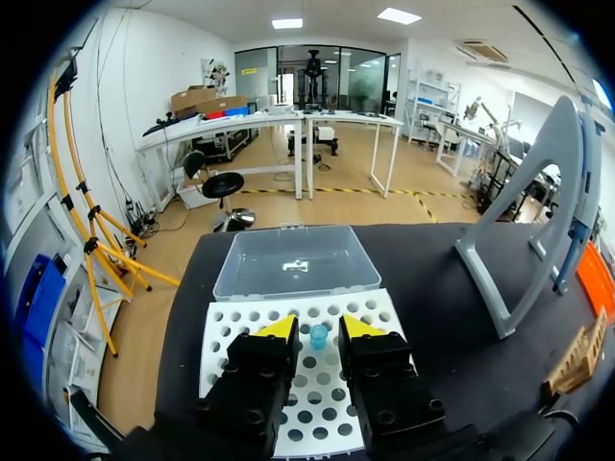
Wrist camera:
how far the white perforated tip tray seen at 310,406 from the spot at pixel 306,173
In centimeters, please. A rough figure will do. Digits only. 227
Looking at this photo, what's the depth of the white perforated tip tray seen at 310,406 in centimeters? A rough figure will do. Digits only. 8
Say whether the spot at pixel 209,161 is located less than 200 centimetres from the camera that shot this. nope
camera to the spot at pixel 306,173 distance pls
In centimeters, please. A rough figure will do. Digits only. 218
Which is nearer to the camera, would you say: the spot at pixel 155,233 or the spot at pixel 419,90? spot at pixel 155,233
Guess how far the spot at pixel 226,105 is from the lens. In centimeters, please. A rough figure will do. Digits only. 201
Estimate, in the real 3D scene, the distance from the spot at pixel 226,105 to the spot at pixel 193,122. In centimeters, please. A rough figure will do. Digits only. 115
